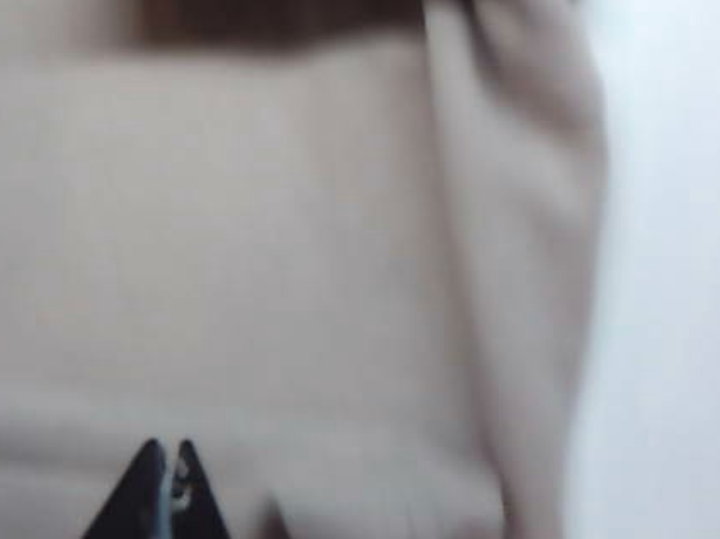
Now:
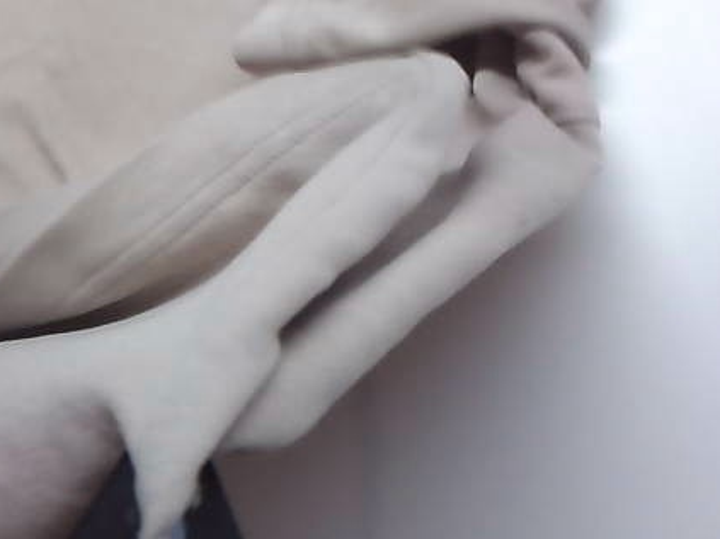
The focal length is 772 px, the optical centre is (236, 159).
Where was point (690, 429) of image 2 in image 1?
[675, 526]
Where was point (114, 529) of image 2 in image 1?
on the gripper
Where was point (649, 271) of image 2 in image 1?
[639, 300]
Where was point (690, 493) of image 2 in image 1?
out of view
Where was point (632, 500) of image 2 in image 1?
out of view
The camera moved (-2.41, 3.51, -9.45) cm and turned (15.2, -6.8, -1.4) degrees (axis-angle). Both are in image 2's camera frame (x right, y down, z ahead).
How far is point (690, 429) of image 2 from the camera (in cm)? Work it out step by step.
Same point in image 1: (675, 526)
Lens distortion: small
Without the rotation = (675, 526) rotated by (-15.2, 6.8, 1.4) degrees = (901, 891)
Disparity in y = 891 - 429 = 462 px
Pixels from centre = 891 - 159 = 732 px
Depth = (focal length * move down - pixels from centre * move ahead) / disparity = (772 * 3.51 - 732 * (-9.45)) / 462 = (2709.72 - (-6917.4)) / 462 = 9627.12 / 462 = 20.8 cm
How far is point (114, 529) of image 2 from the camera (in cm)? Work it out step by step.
Same point in image 1: it moves with the camera, so can't triangulate
Estimated depth: about 8.1 cm
